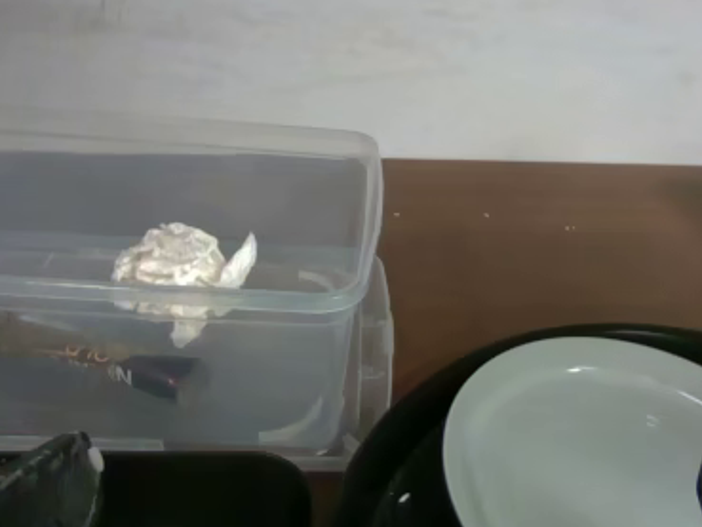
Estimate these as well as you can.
What distance is pixel (297,400) from the camera at? Roughly is fine.
Answer:
I'd estimate 28 centimetres.
How far away from the viewer does pixel (444,136) sit? Roughly is fine.
Answer:
62 centimetres or so.
What distance is pixel (630,134) from the camera at? Roughly is fine.
Answer:
About 63 centimetres.
Compute the norm of the vector from pixel (132,59) to pixel (630,134). Roughly is fine.
Answer:
Best guess: 50 centimetres.
Taking depth into account, what's the distance between pixel (604,484) and pixel (444,136)? Roughly is fine.
Answer:
roughly 40 centimetres
